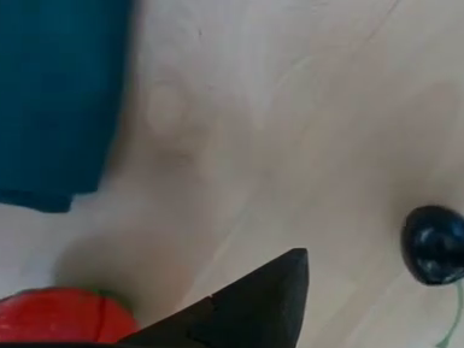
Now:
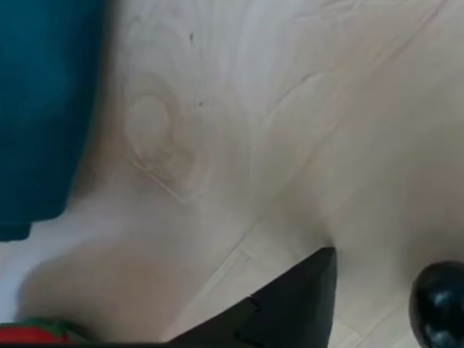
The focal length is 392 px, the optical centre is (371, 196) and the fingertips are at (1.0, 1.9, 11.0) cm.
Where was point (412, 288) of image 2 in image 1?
[401, 230]
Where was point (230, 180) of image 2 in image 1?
[236, 153]
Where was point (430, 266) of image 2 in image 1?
[414, 211]
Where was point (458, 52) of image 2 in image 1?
[416, 36]
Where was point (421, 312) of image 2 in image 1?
[411, 248]
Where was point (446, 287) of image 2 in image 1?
[429, 224]
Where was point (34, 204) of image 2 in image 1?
[73, 179]
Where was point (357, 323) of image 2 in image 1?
[352, 273]
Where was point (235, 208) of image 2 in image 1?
[241, 179]
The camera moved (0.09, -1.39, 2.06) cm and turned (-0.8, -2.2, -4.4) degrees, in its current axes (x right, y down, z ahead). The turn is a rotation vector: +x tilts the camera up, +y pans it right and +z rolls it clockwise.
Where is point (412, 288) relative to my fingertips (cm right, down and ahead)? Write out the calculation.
Same point in image 1: (401, 230)
Lens distortion: small
With the camera's turn undone = (401, 230) rotated by (0.8, 2.2, 4.4) degrees = (414, 227)
Parallax in y = 227 - 288 = -61 px
Pixels from centre = 227 - 196 = 31 px
Depth = (focal length × move down - pixels from centre × move ahead) / parallax = (392 × (-1.39) - 31 × 2.06) / (-61) = (-544.88 - 63.86) / (-61) = -608.74 / (-61) = 10.0 cm
Right of the camera = (x - centre x) × depth / focal length = (412 - 371) × 10.0 / 392 = 1.0 cm
Down from the camera = (y - centre y) × depth / focal length = (288 - 196) × 10.0 / 392 = 2.3 cm
From the fingertips = (right, down, depth) - fingertips = (1.0, 2.3, 10.0) - (1.0, 1.9, 11.0) = (0.0, 0.4, -1.0) cm
Would closing now pinch that exact spot? yes
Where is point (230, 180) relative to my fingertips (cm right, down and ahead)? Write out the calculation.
Same point in image 1: (236, 153)
Lens distortion: small
With the camera's turn undone = (236, 153) rotated by (0.8, 2.2, 4.4) degrees = (256, 138)
Parallax in y = 138 - 180 = -42 px
Pixels from centre = 138 - 196 = -58 px
Depth = (focal length × move down - pixels from centre × move ahead) / parallax = (392 × (-1.39) - (-58) × 2.06) / (-42) = (-544.88 - (-119.48)) / (-42) = -425.4 / (-42) = 10.1 cm
Right of the camera = (x - centre x) × depth / focal length = (230 - 371) × 10.1 / 392 = -3.6 cm
Down from the camera = (y - centre y) × depth / focal length = (180 - 196) × 10.1 / 392 = -0.4 cm
From the fingertips = (right, down, depth) - fingertips = (-3.6, -0.4, 10.1) - (1.0, 1.9, 11.0) = (-4.6, -2.3, -0.9) cm
Would closing now pinch that exact spot? no
